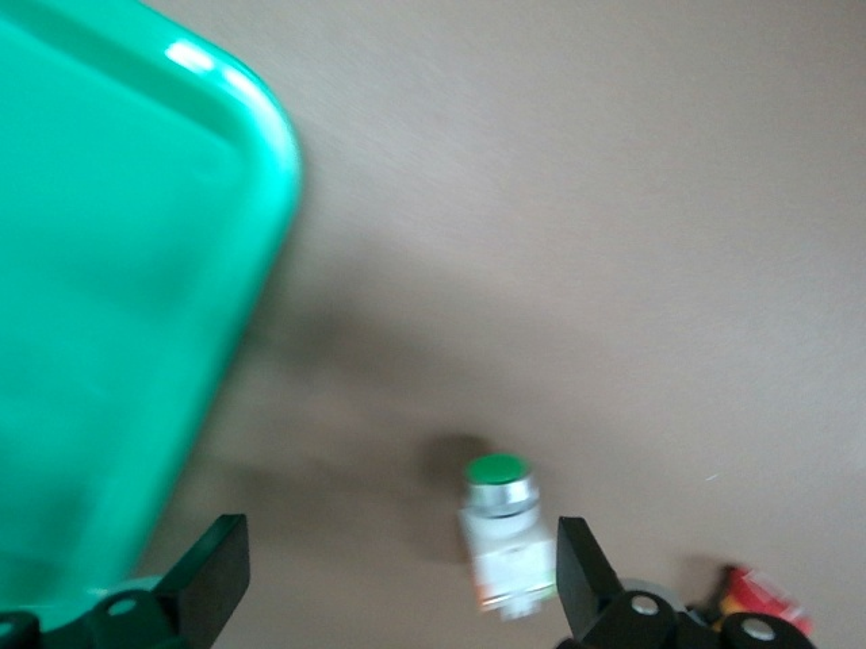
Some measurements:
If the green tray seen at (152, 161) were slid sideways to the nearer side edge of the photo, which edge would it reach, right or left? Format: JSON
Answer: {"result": "left"}
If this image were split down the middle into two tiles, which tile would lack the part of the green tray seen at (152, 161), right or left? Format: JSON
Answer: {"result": "right"}
